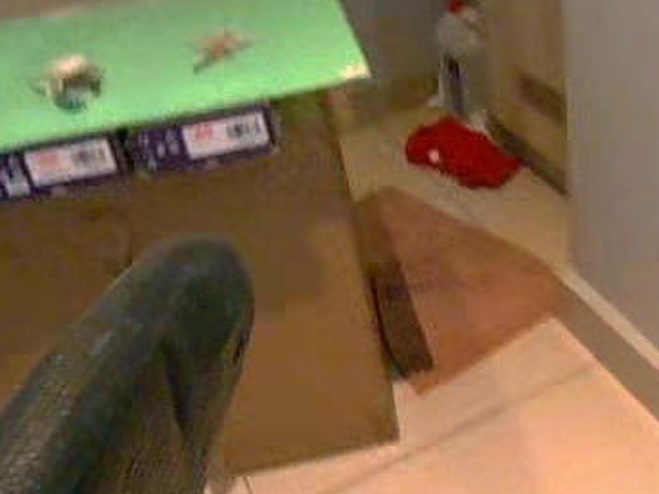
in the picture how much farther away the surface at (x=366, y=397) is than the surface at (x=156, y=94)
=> Approximately 0.240 m.
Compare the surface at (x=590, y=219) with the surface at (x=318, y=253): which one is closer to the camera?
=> The surface at (x=318, y=253).
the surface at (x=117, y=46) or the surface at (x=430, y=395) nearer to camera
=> The surface at (x=117, y=46).
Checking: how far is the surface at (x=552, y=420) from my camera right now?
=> Approximately 0.999 m.
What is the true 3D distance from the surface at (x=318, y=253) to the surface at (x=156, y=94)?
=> Approximately 0.241 m.
